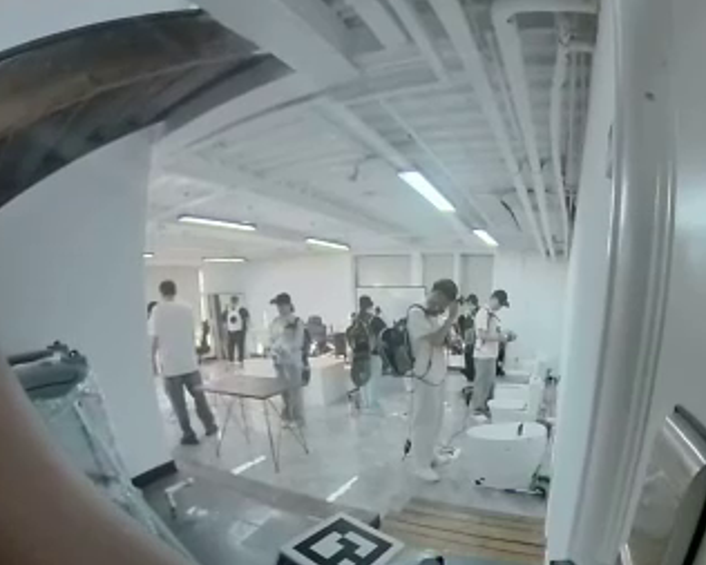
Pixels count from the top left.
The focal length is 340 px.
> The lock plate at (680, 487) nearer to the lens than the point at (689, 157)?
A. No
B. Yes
B
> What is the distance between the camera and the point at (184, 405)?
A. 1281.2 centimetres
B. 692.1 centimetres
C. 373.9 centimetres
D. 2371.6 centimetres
C
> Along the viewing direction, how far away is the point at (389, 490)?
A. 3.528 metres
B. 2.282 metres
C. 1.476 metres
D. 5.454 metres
B
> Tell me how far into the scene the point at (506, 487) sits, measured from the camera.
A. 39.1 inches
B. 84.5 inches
B
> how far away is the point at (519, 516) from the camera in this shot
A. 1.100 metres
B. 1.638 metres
B
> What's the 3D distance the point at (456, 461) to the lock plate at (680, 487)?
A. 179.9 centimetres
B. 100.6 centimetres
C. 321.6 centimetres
C
